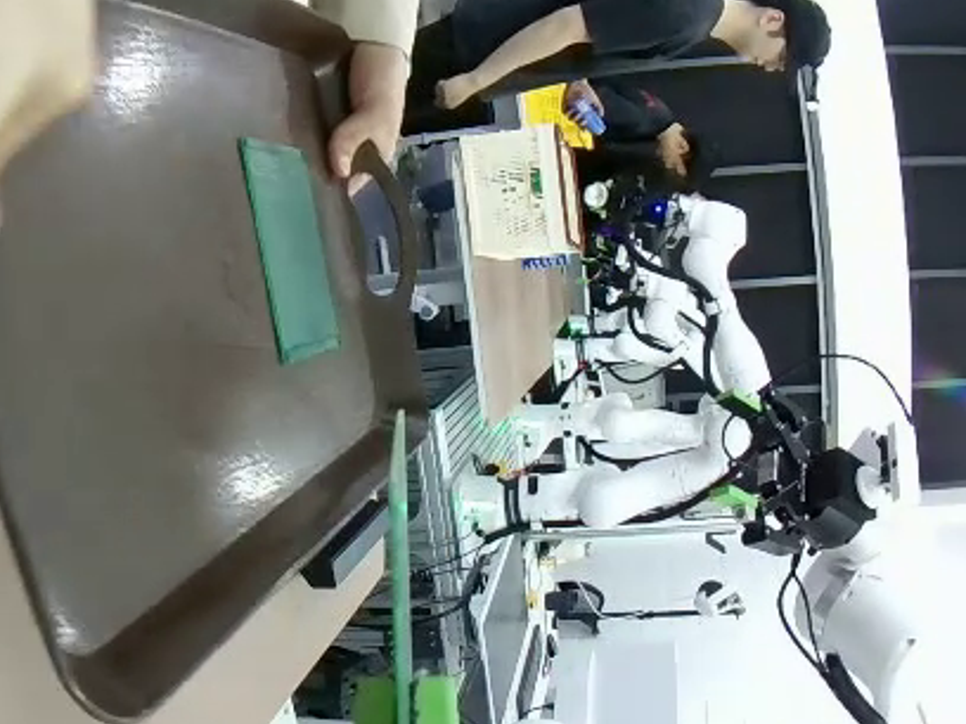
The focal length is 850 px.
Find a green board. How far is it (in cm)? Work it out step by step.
Position in the image: (278, 181)
Edge pixels: (271, 144), (312, 355)
Apparent span = √((312 − 271)² + (355 − 144)²) = 215 px
Real span ≈ 12.7 cm
Depth = focal length × real span ÷ apparent span = 850 × 12.7 ÷ 215 = 50.2 cm
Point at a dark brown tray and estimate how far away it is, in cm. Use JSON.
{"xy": [174, 467], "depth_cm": 35.7}
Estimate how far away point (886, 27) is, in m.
4.29
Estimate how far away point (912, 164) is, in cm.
453.7
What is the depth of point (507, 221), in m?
1.70
